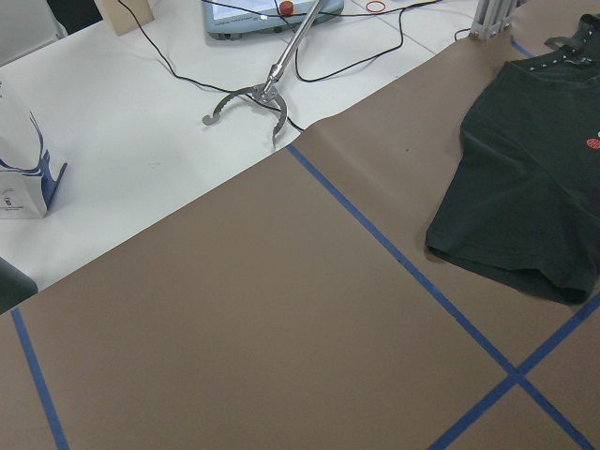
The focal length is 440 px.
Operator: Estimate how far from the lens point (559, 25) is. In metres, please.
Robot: about 0.710 metres
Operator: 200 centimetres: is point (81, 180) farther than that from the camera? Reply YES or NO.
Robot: NO
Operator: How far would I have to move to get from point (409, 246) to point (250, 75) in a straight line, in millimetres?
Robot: about 530 millimetres
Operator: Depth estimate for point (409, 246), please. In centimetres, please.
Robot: about 52.2 centimetres
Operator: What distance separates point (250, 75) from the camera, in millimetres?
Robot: about 872 millimetres
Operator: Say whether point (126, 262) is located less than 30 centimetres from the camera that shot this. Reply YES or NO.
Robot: NO
